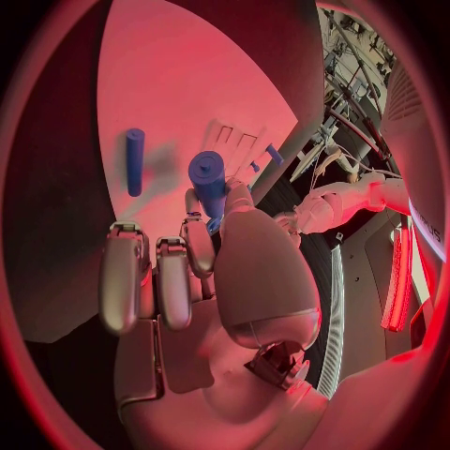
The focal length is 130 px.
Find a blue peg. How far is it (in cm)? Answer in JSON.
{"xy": [135, 162], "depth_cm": 8.1}
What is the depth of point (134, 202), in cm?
12.7
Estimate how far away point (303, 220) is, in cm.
30.9
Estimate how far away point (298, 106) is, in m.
0.21
